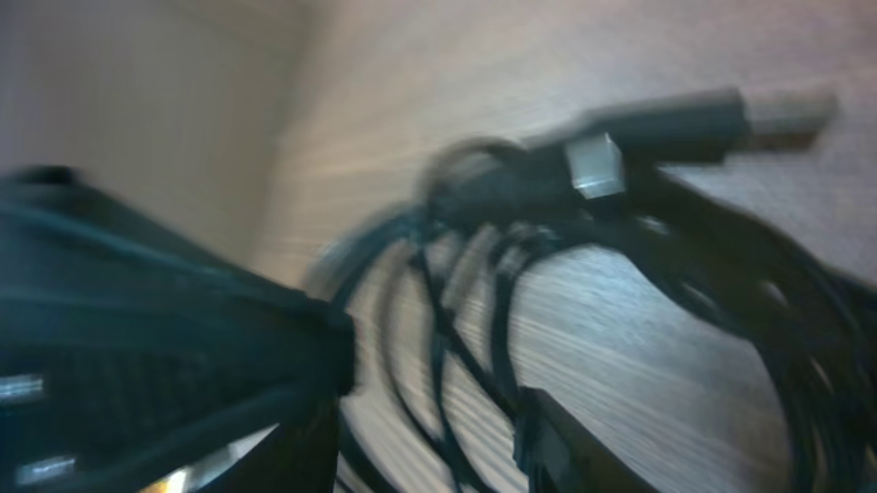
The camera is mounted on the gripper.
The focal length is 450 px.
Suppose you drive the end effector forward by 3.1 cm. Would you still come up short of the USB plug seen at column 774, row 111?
Yep.
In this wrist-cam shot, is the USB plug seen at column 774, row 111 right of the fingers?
Yep.
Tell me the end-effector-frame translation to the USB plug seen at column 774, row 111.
Right 10.3 cm, up 5.3 cm, forward 6.7 cm.
